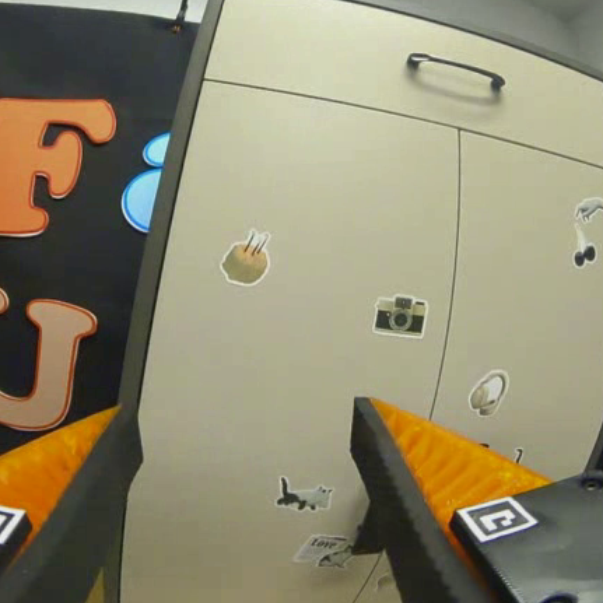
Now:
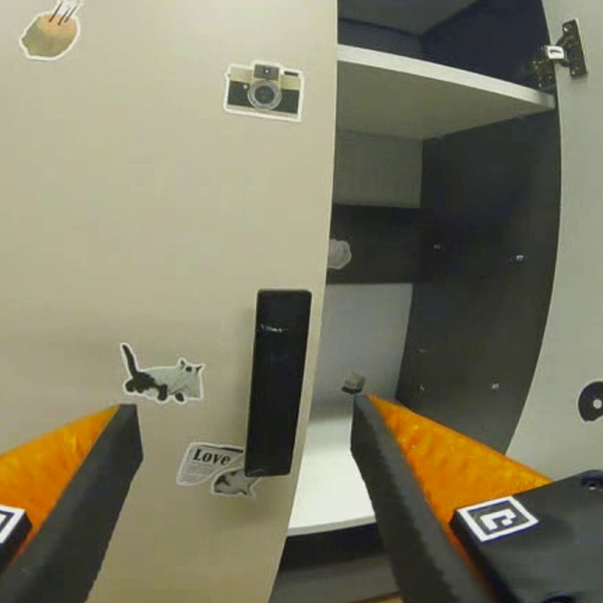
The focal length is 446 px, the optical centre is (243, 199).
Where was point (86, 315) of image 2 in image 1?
[258, 460]
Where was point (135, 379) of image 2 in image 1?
[285, 497]
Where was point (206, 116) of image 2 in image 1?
[358, 332]
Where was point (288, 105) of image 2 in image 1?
[416, 327]
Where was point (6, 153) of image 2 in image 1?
[209, 347]
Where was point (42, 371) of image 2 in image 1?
[214, 495]
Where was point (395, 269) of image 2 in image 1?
hidden
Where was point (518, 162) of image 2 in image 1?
hidden
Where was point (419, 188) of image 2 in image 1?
hidden
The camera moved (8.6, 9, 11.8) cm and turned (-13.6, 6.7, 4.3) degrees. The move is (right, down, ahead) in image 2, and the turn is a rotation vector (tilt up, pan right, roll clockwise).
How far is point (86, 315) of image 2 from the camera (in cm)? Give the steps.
Match in image 1: (258, 460)
Lens distortion: too large to triangulate
Depth by eye ~ 25.8 cm
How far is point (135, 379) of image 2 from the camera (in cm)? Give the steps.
Match in image 1: (285, 497)
Lens distortion: too large to triangulate
Depth by eye ~ 26.3 cm
